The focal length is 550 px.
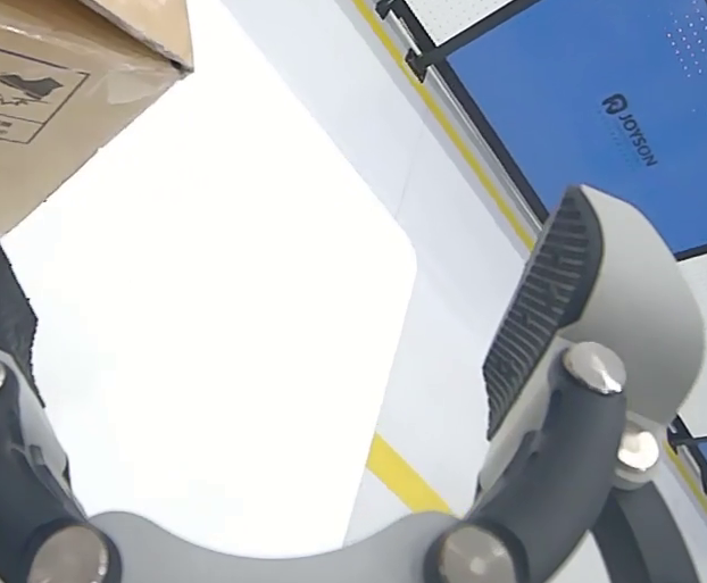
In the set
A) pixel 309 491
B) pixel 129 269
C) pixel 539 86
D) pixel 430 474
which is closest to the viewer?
pixel 129 269

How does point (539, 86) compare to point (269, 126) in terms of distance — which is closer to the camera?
point (269, 126)

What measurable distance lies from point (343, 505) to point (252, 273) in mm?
169

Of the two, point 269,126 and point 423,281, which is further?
point 423,281

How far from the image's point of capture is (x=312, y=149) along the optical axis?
485mm

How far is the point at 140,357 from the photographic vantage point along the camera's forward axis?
1.043 ft

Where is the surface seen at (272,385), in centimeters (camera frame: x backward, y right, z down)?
(-38.9, -5.9, 6.8)

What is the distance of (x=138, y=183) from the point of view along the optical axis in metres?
0.337

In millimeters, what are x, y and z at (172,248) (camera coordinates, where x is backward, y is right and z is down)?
(-349, -120, -21)

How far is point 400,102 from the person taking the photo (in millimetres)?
2148

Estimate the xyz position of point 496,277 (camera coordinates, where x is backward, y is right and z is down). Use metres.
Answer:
(-2.373, 0.561, -0.023)

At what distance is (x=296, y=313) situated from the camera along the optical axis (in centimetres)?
42.2

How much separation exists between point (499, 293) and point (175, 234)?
82.96 inches

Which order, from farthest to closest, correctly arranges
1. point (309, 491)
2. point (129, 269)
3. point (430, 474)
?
point (430, 474), point (309, 491), point (129, 269)

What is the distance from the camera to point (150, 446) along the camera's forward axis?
1.028 feet

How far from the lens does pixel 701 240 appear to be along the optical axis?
9.472 ft

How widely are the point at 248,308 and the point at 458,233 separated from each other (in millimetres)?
1906

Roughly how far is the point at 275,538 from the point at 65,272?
8.02 inches

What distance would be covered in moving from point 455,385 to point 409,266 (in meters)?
1.386

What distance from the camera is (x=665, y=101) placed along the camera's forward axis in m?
2.410

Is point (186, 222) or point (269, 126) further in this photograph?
point (269, 126)

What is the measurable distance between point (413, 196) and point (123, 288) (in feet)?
5.775

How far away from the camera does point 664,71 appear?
2310 millimetres
